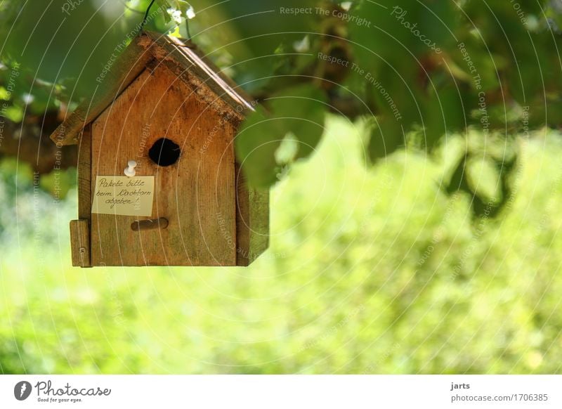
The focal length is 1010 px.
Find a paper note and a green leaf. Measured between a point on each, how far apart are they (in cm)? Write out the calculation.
Paper note: pixel (123, 195), depth ≈ 95.5 cm
Green leaf: pixel (259, 147), depth ≈ 88.2 cm
Gap in the image plane ≈ 13.6 cm
Depth gap = 95.5 − 88.2 = 7.3 cm
Straight-line distance = √(gap in the image plane² + depth gap²) = √(13.6² + 7.3²) = 15.4 cm
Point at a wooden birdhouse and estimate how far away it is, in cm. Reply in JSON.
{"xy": [162, 163], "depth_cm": 96.9}
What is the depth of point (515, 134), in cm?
103.0
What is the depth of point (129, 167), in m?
0.959
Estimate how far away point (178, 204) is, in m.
0.952
